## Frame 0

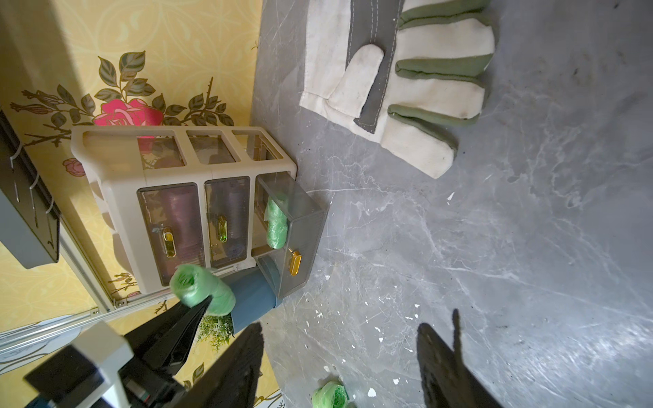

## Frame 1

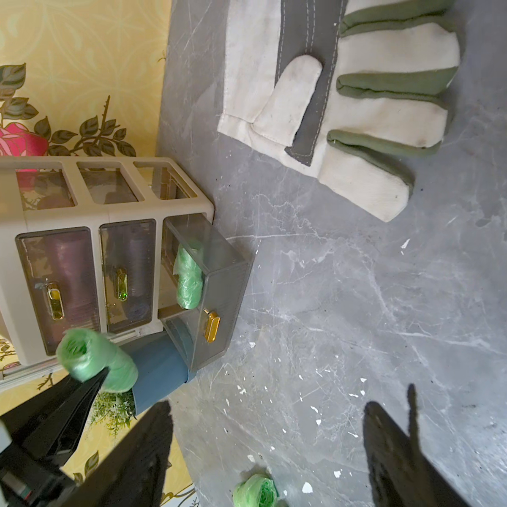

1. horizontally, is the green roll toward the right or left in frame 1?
left
